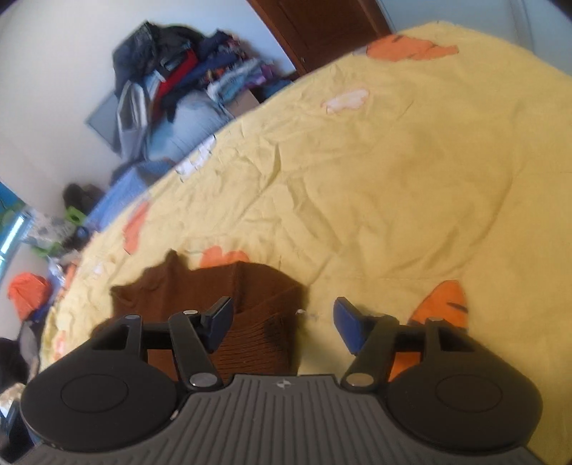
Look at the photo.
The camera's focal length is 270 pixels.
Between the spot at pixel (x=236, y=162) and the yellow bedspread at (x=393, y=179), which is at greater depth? The spot at pixel (x=236, y=162).
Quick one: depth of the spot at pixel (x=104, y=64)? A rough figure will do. ~1476 mm.
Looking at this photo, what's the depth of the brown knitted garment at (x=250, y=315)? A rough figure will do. ~195 mm.
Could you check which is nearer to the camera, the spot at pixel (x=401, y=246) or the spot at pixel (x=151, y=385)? The spot at pixel (x=151, y=385).
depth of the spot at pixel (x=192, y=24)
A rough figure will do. ~1442 mm.
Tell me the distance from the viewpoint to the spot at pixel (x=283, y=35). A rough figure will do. ~1647 mm.
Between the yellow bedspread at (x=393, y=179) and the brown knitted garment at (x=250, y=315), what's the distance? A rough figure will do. ~154 mm.
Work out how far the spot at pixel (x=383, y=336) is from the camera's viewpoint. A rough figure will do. ~78 mm.
